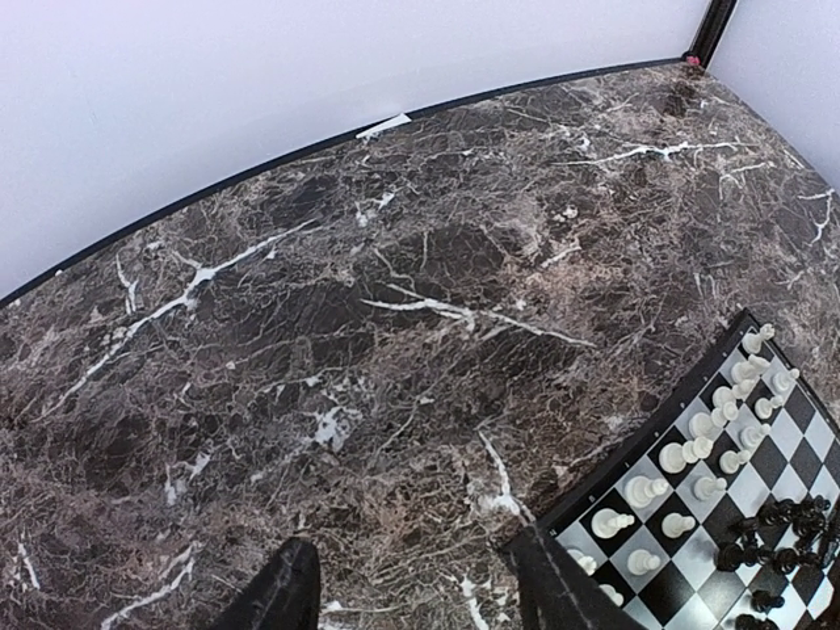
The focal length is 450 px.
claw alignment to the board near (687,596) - 170mm right; 155mm down
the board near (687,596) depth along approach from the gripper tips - 55mm
